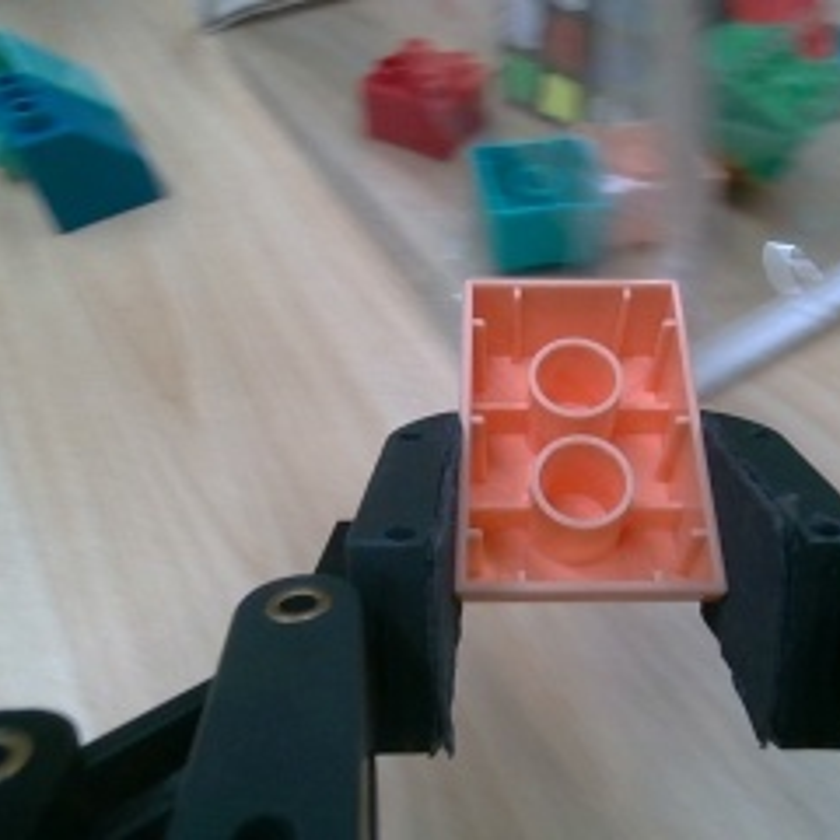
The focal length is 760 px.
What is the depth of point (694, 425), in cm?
9.2
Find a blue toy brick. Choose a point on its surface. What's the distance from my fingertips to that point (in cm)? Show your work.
Where the fingertips would meet: at (573, 464), depth ~ 11.2 cm
Blue toy brick: at (537, 176), depth ~ 21.0 cm
Ahead = object depth - fingertip depth = 21.0 - 11.2 = 9.8 cm
Right of the fingertips ~ -0.2 cm
Down from the fingertips ~ -7.4 cm
Distance = sqrt(ahead**2 + right**2 + down**2) = sqrt(9.8**2 + (-0.2)**2 + (-7.4)**2) = 12.3 cm
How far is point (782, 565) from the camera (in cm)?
7.0
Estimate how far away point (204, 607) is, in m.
0.152
